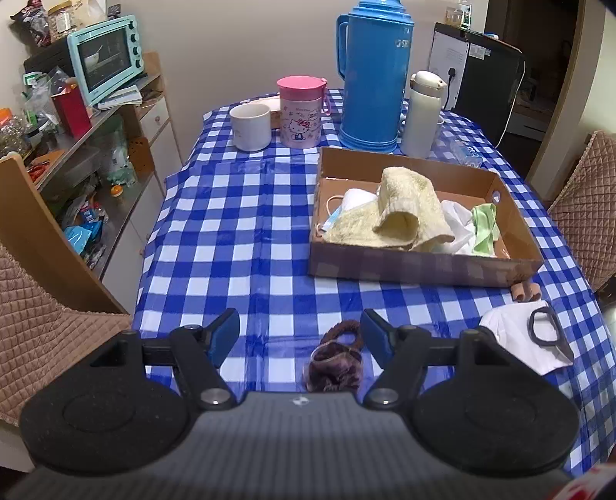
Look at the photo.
relative depth the point at 519,133 wrt the point at 360,44 (cm): 204.9
real distance the point at 205,158 to the point at 385,357 (cm): 54.7
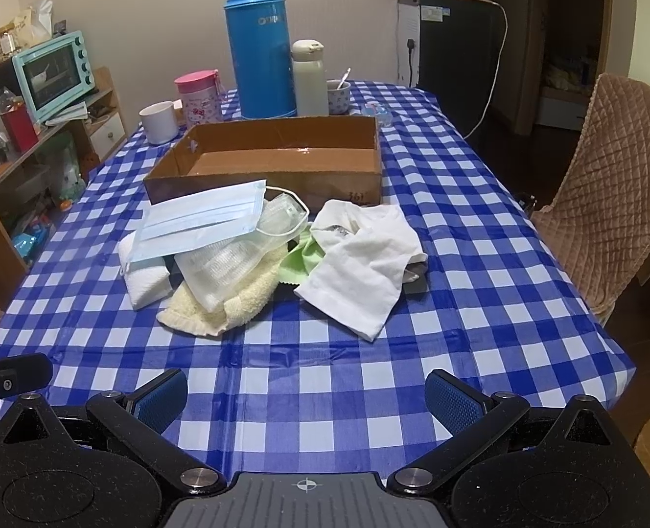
real distance the point at 256,67 to the point at 60,335 (cm): 59.7
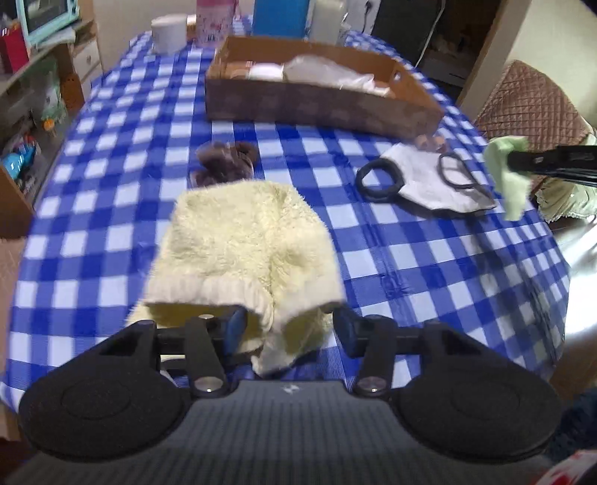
real distance the point at 62,156 to the point at 182,8 (cm): 109.7
